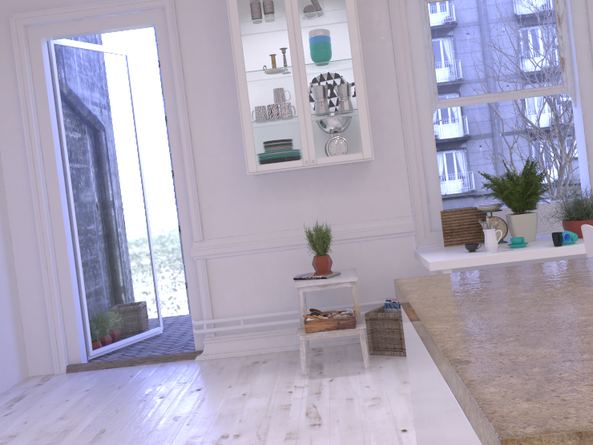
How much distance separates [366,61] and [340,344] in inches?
77.3

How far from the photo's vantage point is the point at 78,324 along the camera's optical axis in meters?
5.18

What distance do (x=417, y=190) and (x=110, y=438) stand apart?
2.58 m

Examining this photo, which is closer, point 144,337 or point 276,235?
point 276,235

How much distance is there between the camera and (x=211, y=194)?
4.99 meters

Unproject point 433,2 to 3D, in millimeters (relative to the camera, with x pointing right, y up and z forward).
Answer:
(972, 1558, 4984)

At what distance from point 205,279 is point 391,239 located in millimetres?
1328

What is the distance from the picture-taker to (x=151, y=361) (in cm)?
506

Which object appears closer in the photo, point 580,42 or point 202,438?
point 202,438

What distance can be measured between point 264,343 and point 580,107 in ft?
8.99

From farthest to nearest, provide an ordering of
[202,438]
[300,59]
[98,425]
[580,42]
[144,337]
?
[144,337] > [580,42] > [300,59] > [98,425] > [202,438]

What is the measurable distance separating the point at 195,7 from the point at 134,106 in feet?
4.45

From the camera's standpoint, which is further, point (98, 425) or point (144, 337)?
point (144, 337)

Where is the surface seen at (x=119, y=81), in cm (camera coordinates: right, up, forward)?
(-147, 117, 588)

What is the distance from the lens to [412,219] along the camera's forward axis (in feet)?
16.2

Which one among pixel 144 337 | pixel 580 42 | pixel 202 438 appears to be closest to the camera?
pixel 202 438

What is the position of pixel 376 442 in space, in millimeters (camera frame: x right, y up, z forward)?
(338, -933, 3030)

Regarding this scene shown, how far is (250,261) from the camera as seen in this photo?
5.00 metres

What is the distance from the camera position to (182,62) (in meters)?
4.95

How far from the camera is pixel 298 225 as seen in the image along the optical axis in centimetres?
497

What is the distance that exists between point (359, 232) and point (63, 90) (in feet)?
8.07

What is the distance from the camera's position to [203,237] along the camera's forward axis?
5.00 meters

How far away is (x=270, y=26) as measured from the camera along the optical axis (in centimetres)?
451
